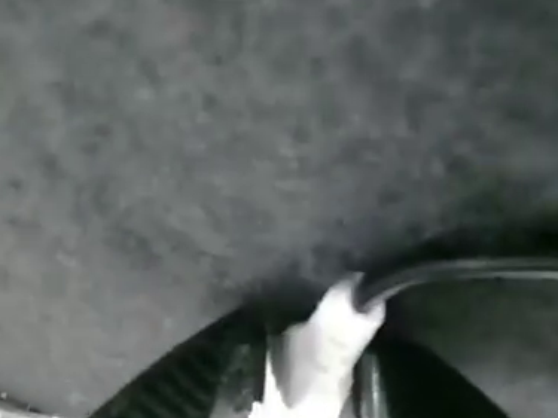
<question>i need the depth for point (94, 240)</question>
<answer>11.0 cm</answer>
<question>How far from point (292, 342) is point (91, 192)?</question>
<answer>4.3 cm</answer>
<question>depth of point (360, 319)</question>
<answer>10.1 cm</answer>
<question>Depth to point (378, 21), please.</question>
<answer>5.8 cm</answer>
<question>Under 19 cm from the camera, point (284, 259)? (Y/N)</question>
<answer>Y</answer>
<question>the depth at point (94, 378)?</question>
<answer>18.6 cm</answer>
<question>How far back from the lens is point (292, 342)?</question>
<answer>11.6 cm</answer>
